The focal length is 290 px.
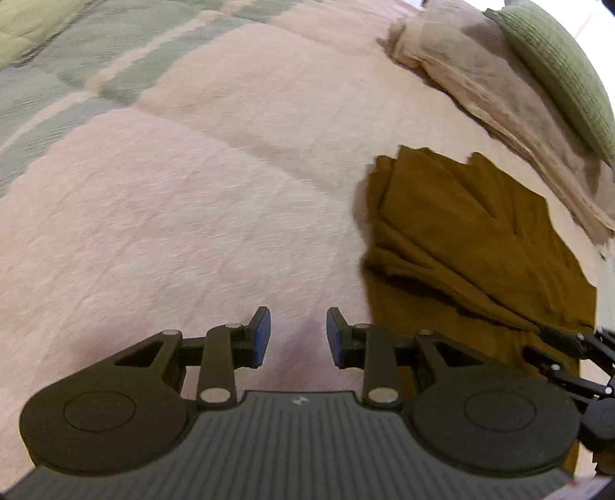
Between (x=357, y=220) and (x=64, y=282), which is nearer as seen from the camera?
(x=64, y=282)

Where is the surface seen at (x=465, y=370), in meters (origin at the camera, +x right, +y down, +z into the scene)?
(0.046, 0.032, 0.066)

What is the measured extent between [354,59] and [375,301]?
370 millimetres

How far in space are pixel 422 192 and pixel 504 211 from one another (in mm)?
165

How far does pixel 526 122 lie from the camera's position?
0.36 metres

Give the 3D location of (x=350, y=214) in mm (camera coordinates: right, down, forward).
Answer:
(40, -34, 238)

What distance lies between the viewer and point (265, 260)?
0.657 ft

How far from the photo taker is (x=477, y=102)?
1.245 feet

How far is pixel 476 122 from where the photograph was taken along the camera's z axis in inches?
15.56

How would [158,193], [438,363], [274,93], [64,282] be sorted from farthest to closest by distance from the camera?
[274,93], [158,193], [64,282], [438,363]

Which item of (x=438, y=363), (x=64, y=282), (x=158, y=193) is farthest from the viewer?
(x=158, y=193)

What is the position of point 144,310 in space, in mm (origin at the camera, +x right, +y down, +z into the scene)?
(-101, 35, 163)

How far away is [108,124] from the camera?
208 mm

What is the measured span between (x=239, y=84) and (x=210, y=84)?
32 millimetres

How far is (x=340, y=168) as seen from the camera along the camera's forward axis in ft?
0.84

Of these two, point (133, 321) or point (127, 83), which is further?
point (127, 83)

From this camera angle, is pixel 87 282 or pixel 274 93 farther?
pixel 274 93

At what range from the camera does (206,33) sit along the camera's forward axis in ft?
1.00

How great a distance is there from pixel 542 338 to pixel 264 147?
0.36 meters

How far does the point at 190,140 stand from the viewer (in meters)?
0.23

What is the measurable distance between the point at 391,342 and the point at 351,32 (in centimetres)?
55.0

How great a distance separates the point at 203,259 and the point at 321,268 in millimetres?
84

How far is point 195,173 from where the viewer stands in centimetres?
21.5
